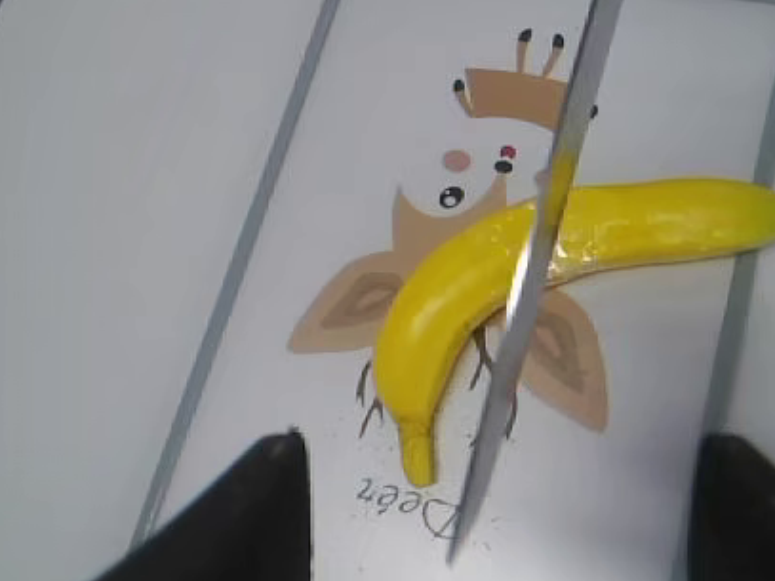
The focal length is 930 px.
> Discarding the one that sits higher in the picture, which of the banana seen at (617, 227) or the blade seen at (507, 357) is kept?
The blade
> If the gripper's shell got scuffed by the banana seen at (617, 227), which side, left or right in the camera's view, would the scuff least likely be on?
Left
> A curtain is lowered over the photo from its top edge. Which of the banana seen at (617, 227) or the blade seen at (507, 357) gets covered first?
The banana
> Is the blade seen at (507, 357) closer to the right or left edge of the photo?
Right
